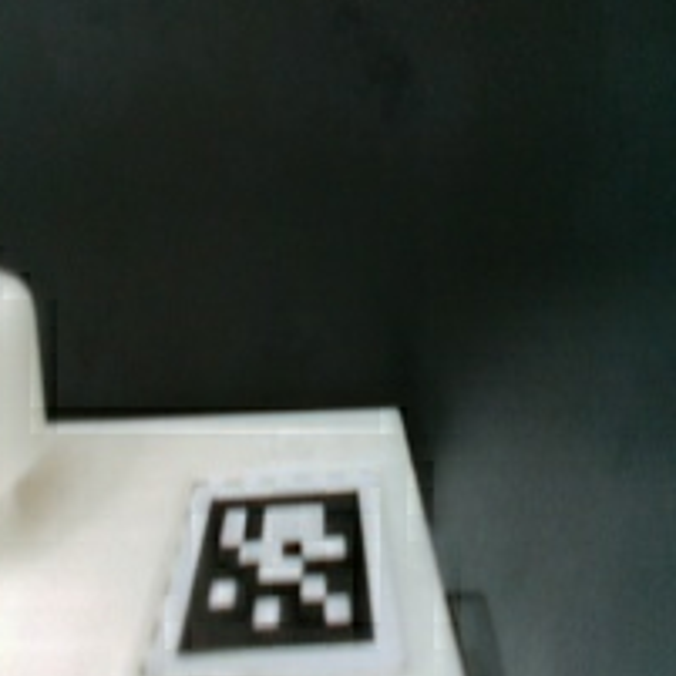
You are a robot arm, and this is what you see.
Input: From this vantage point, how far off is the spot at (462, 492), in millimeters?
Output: 109 millimeters or so.
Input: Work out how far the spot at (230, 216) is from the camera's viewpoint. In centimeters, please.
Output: Depth: 9.8 centimeters.
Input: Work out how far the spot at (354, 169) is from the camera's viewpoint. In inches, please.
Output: Approximately 3.9 inches.
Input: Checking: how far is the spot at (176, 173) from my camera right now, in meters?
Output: About 0.097 meters.
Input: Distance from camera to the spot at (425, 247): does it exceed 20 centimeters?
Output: No
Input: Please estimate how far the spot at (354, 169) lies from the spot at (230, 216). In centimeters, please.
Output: I'd say 2.4 centimeters.
